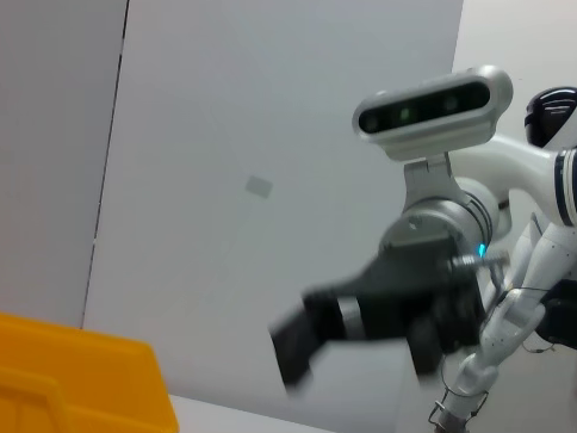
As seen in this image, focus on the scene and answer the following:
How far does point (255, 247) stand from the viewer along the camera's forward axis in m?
0.884

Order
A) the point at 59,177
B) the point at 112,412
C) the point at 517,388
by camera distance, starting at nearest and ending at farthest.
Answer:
the point at 112,412, the point at 59,177, the point at 517,388

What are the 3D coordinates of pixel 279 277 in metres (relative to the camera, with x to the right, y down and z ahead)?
(-0.011, 0.074, 0.879)

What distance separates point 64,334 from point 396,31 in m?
0.523

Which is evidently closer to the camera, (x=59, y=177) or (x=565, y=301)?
(x=59, y=177)

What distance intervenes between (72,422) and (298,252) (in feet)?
1.515

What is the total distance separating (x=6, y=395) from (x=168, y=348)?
45.0 cm

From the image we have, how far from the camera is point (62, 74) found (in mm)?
788

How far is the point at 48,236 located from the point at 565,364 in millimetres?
2002

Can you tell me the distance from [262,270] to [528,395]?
5.908 feet

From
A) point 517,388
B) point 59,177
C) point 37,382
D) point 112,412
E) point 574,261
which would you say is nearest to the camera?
point 37,382

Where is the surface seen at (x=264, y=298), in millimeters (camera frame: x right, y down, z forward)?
(-30, 100, 881)

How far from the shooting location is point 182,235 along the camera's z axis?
2.944 feet

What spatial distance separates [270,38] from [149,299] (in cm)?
35.5

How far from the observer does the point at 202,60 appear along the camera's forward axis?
0.900 metres

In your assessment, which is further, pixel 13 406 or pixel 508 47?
pixel 508 47

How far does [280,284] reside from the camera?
87.8 cm

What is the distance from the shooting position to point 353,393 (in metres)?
0.864

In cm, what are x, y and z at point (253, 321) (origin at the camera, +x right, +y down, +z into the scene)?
(-4.3, 12.8, 88.3)

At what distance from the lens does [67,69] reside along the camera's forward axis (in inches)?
31.42

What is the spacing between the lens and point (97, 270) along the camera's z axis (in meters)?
0.912

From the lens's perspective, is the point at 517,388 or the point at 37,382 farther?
the point at 517,388

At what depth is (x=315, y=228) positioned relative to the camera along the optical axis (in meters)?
0.874
